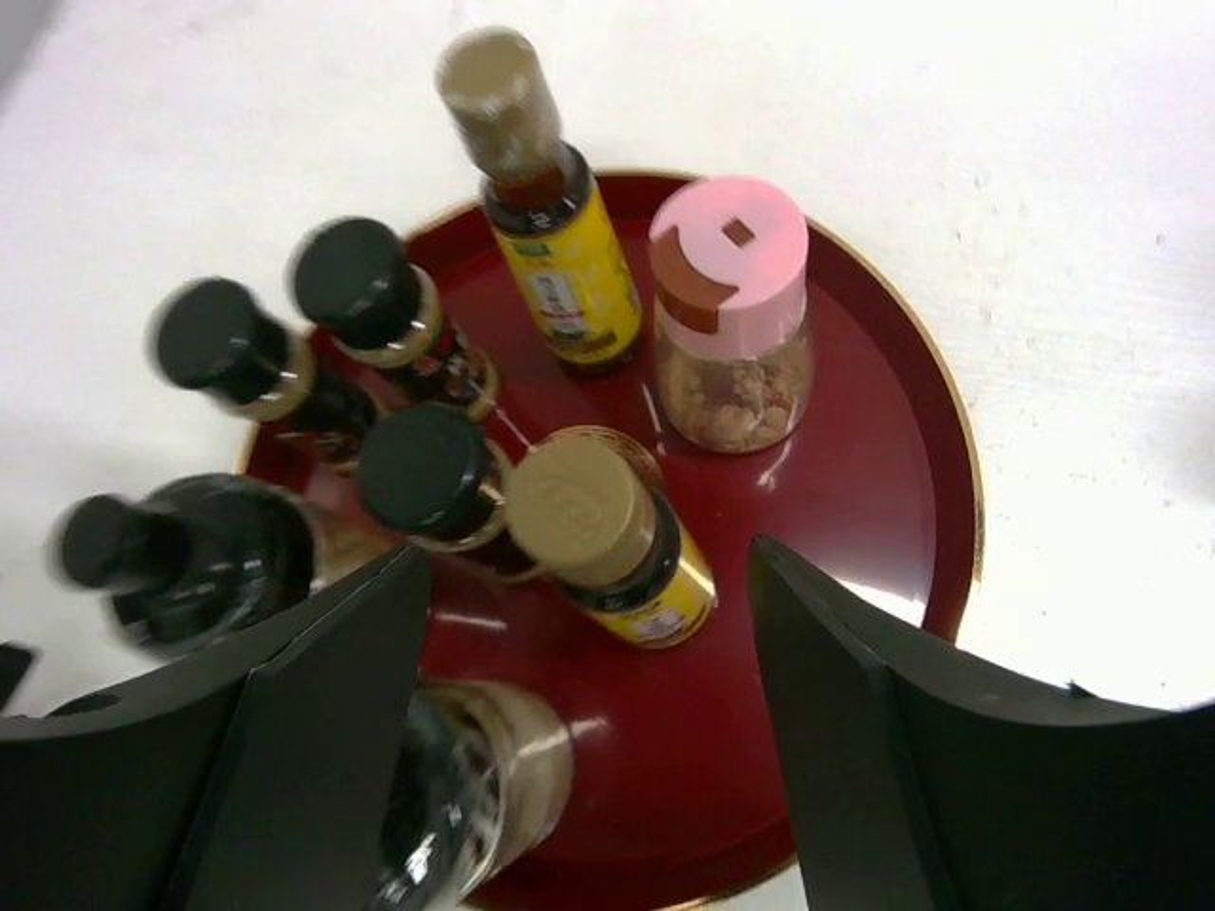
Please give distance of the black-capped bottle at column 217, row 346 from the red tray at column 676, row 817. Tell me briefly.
The distance is about 229 millimetres.
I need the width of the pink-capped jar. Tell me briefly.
Maybe 47 millimetres.
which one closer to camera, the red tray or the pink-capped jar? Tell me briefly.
The pink-capped jar sits closer.
